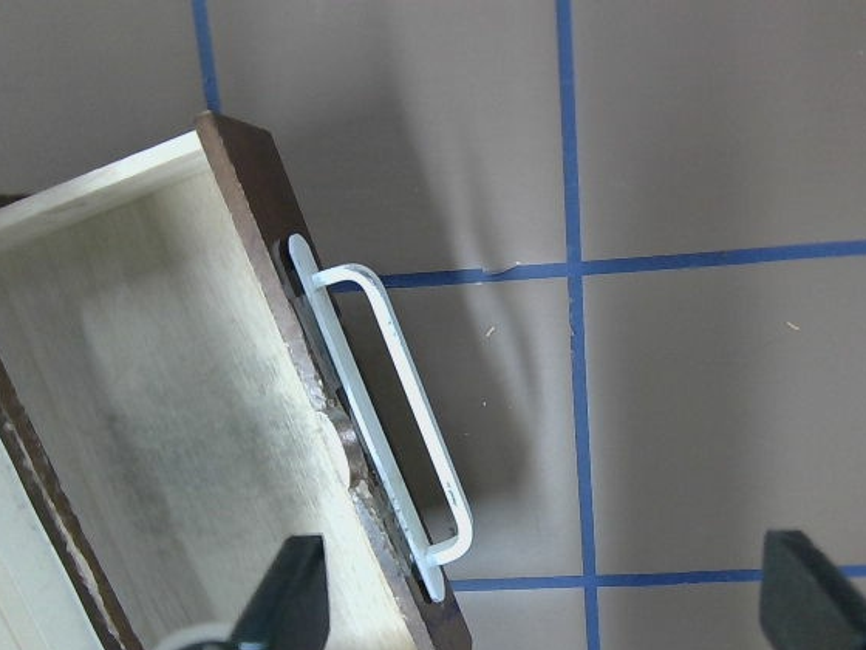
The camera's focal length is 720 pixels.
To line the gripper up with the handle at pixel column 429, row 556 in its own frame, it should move 4.9 centimeters left and 10.4 centimeters down.
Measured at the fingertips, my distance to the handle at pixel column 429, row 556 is 23.4 centimeters.
